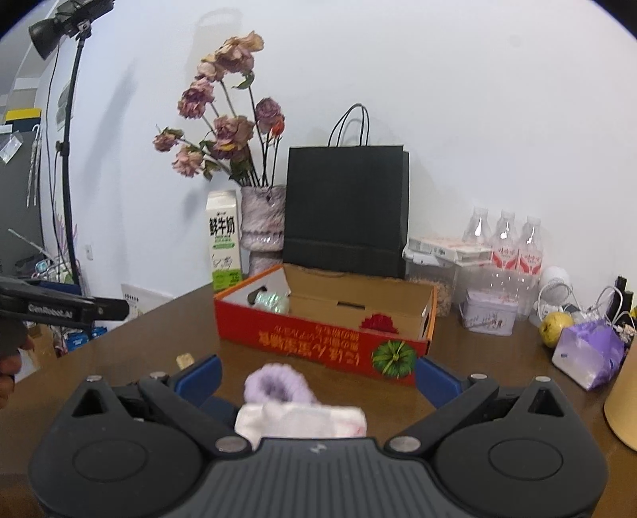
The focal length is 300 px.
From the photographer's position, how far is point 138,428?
5.3cm

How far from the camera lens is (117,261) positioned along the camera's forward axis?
1.146 metres

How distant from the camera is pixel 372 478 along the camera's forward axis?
0.150 ft

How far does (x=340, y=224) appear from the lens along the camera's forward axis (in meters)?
0.575

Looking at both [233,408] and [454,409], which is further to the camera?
[233,408]

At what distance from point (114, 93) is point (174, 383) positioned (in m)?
1.518

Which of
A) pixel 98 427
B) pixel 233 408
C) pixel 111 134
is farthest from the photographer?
pixel 111 134

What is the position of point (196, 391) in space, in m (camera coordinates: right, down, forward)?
(-0.046, 0.039, 0.100)

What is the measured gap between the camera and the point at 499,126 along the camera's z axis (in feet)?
1.550

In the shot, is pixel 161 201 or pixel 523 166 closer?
pixel 523 166

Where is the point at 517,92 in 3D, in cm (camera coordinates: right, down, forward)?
(42.6, -42.0, 42.4)

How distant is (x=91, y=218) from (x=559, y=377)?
6.063ft

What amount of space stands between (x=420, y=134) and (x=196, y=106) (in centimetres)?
50.4

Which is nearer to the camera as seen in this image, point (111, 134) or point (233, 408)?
point (233, 408)

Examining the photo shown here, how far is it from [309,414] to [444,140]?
0.585m

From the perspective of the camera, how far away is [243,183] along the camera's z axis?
0.643 metres

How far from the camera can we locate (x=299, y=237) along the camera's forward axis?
620 mm

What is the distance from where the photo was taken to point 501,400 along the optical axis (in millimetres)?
74

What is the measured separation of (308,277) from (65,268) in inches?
60.72

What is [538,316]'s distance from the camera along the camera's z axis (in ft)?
1.652

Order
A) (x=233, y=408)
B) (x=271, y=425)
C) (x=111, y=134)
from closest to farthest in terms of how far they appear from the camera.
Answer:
(x=271, y=425) → (x=233, y=408) → (x=111, y=134)

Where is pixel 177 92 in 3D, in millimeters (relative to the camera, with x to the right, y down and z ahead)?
(-485, -664, 758)

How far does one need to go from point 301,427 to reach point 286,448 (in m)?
0.192
